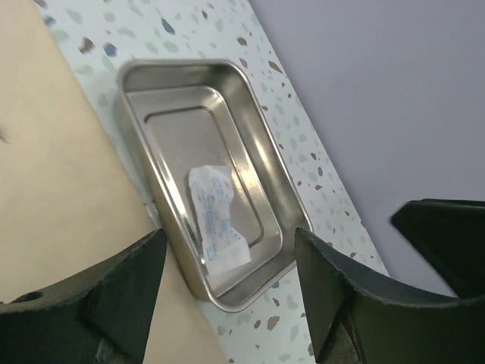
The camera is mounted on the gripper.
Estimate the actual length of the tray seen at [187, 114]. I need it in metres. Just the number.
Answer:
0.238
